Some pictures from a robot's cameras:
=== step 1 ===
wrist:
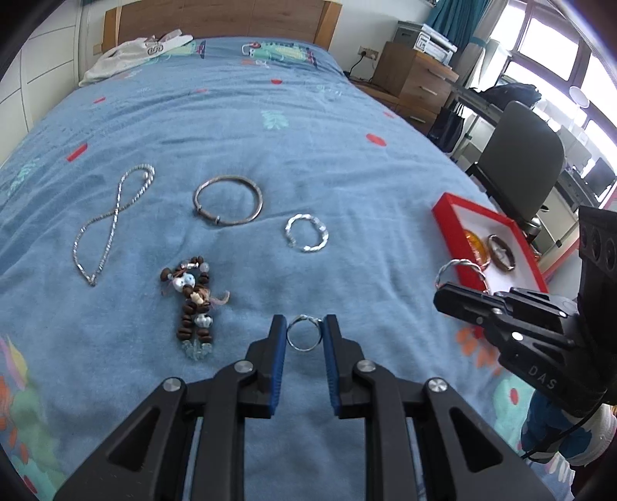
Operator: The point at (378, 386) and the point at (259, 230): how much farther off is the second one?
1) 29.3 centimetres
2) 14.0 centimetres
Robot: 2
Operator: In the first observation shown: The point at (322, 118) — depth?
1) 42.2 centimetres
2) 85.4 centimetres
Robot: 1
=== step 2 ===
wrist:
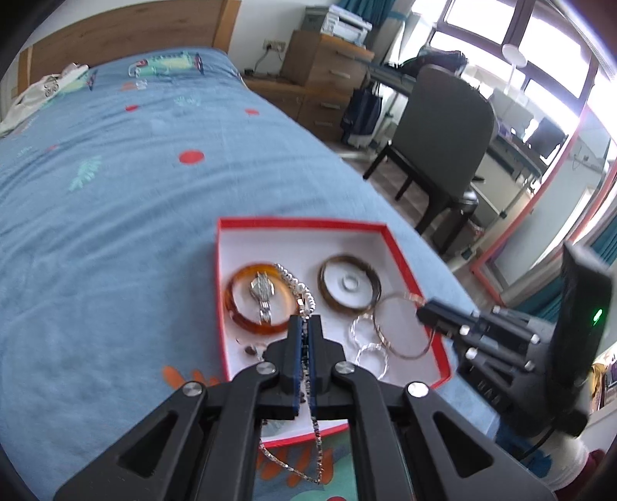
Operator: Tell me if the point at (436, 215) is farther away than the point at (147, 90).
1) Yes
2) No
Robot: 1
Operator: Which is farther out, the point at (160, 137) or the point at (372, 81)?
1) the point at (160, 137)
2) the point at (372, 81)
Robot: 2
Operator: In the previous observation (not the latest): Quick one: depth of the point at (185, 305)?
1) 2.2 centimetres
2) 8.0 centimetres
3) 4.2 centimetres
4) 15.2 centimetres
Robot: 4
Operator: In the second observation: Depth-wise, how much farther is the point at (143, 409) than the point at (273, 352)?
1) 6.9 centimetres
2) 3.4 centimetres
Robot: 2
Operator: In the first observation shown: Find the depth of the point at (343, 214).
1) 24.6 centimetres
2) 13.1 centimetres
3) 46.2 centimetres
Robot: 1
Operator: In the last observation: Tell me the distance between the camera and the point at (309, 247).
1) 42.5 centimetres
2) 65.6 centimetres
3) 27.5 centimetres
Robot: 3
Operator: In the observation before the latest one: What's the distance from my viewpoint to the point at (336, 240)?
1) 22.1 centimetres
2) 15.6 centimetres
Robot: 1
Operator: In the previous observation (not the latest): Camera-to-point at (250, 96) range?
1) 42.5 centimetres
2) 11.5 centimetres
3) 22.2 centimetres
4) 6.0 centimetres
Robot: 1
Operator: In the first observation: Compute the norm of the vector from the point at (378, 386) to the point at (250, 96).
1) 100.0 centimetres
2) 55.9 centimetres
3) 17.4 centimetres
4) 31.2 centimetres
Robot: 2
